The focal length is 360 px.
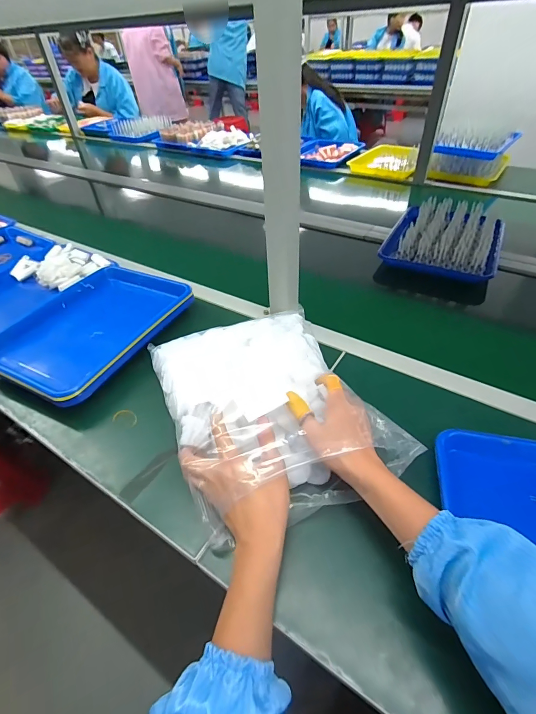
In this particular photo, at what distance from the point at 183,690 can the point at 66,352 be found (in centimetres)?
61.9

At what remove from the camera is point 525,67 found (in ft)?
3.823

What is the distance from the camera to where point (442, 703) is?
318 mm

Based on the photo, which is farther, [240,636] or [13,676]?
[13,676]

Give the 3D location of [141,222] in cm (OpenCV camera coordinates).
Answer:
(-78.6, -83.7, 220.9)

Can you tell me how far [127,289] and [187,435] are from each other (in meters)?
0.460

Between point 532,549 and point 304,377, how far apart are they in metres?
0.294

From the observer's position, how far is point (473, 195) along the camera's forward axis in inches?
42.56

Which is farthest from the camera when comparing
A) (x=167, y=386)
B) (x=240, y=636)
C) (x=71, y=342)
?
(x=71, y=342)

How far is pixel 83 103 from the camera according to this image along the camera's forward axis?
208.3cm

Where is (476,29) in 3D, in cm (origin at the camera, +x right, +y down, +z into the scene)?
(71.8, -112.8, 122.4)

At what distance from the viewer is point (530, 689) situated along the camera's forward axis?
24.2 centimetres

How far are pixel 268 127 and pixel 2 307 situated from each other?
2.474 feet

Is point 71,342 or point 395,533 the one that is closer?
point 395,533

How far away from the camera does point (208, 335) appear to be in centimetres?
55.6

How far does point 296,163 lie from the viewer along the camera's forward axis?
478 millimetres

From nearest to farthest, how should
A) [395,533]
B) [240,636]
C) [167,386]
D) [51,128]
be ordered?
1. [240,636]
2. [395,533]
3. [167,386]
4. [51,128]

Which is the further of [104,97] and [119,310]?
[104,97]

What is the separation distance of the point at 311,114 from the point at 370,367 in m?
1.342

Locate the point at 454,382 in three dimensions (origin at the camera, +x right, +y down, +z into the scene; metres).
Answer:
(0.300, 0.041, 0.572)

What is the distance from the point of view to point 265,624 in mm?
326

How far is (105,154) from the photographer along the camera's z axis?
2.089 m

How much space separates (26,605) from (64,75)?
8.433 ft
